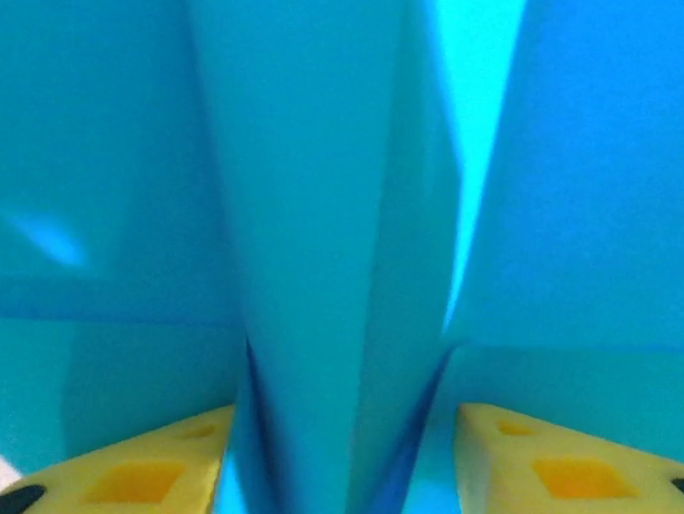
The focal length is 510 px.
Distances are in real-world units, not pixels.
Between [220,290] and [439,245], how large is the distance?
3.8 centimetres

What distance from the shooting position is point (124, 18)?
73mm

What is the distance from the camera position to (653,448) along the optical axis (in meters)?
0.091

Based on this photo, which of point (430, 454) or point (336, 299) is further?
point (430, 454)

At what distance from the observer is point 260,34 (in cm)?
6.3

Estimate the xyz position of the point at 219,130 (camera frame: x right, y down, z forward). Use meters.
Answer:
(-0.018, -0.018, 0.073)

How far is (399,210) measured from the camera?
0.070 metres

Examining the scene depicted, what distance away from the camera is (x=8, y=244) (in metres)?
0.088

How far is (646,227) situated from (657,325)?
18 mm

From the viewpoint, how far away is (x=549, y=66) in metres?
0.072

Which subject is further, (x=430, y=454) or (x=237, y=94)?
(x=430, y=454)

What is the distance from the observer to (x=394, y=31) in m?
0.060

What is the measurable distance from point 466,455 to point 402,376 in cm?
1.9

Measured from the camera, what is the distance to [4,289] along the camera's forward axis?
91mm

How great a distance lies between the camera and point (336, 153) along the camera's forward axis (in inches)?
2.58

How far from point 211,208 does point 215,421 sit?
35mm

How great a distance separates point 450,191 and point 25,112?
68mm

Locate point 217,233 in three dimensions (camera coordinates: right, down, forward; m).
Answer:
(-0.021, -0.004, 0.084)

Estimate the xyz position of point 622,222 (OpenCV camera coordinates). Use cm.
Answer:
(4.6, -0.6, 8.1)
